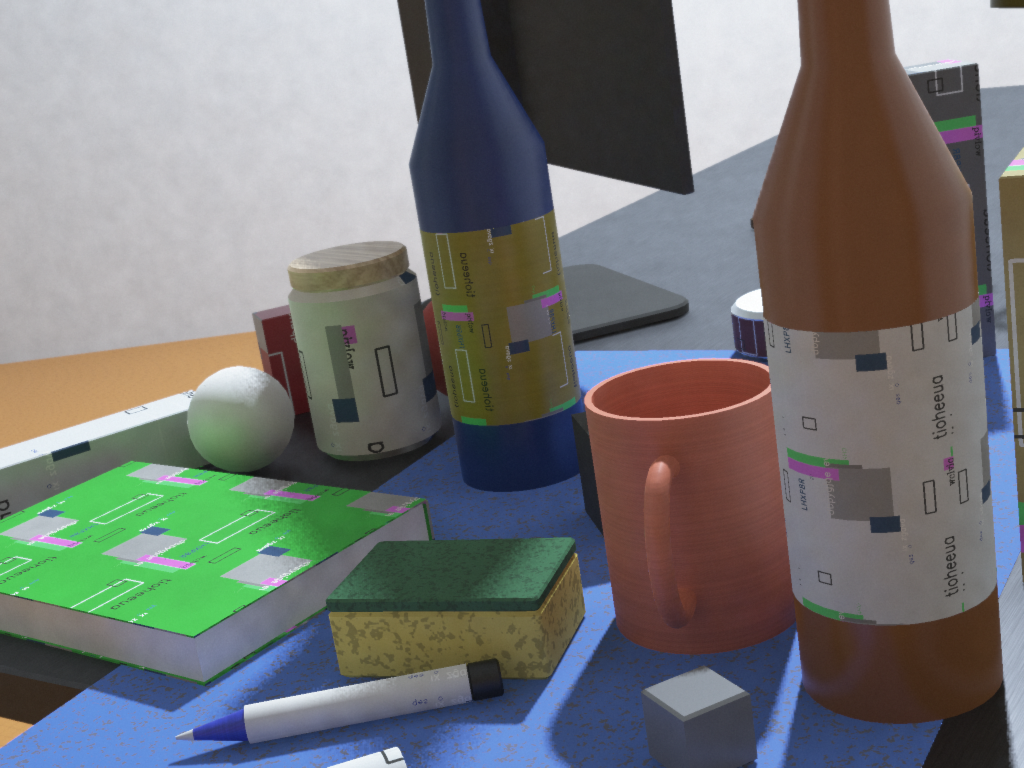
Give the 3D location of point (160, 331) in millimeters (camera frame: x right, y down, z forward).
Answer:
(-1033, -154, 4365)

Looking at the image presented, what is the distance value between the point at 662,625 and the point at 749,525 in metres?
0.06

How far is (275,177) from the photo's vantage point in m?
4.20

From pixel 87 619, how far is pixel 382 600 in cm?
16.6

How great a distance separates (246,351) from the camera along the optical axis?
4.11 m

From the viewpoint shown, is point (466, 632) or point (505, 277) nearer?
point (466, 632)

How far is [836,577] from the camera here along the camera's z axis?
537 mm

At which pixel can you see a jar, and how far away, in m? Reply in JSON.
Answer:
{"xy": [364, 350], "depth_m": 0.903}

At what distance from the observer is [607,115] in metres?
1.00

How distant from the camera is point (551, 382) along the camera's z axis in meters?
0.82

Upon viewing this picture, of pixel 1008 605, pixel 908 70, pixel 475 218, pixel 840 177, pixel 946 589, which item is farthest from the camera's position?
pixel 908 70

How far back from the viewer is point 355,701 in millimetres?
599

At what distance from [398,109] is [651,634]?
3617 millimetres

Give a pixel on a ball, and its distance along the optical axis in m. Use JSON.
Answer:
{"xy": [240, 419], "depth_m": 0.907}

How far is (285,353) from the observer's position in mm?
1037

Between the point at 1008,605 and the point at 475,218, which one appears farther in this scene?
the point at 475,218

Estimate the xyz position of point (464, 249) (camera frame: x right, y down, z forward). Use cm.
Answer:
(-2.6, -7.2, 79.9)

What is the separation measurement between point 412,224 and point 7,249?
3.922 feet

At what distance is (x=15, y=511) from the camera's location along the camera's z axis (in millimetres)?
902
